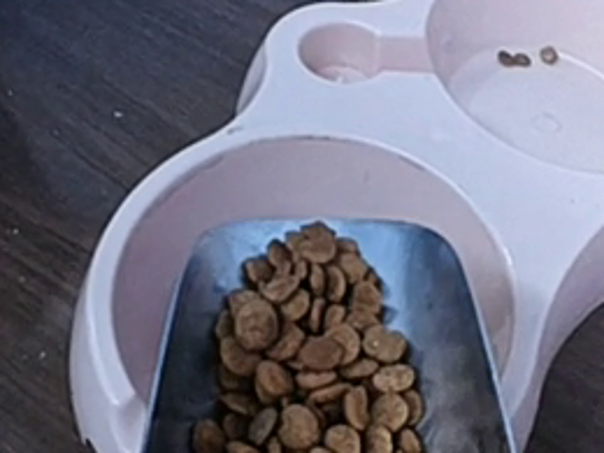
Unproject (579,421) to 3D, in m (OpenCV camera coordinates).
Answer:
(0.099, 0.070, 0.264)

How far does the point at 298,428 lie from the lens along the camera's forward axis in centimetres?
14.1

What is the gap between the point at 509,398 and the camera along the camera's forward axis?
21.5cm

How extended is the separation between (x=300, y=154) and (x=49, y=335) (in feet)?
0.366

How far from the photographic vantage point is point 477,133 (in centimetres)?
27.0

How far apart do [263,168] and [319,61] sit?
0.185 ft

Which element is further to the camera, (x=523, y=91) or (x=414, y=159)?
(x=523, y=91)

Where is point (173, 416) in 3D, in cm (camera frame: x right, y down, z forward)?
(-2.2, 3.2, 13.1)

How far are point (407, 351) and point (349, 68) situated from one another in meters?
0.171

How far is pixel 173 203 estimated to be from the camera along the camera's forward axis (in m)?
0.256

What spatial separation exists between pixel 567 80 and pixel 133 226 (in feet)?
0.707

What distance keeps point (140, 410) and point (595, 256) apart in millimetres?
157

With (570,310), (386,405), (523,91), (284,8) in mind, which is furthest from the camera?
(284,8)

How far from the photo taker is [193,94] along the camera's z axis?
0.345m

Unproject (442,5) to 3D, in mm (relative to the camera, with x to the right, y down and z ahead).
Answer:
(59, -92, 318)

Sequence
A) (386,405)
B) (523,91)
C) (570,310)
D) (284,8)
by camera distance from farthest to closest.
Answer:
(284,8), (523,91), (570,310), (386,405)

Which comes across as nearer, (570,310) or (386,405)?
(386,405)

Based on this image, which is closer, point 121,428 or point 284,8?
point 121,428

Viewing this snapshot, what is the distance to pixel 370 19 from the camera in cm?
30.2

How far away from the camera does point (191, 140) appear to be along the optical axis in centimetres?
32.9

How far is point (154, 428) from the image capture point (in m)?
0.123

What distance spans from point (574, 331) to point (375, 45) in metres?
0.134

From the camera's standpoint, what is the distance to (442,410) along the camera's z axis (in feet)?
0.462
